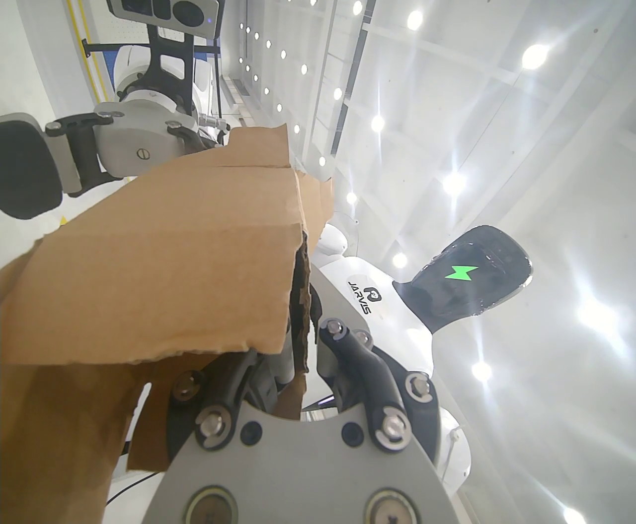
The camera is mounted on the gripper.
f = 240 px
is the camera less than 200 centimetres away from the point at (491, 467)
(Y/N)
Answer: N
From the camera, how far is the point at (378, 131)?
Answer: 438 centimetres
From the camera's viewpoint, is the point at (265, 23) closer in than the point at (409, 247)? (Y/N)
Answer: N
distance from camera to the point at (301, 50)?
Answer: 530 centimetres
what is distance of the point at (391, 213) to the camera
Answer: 455 centimetres
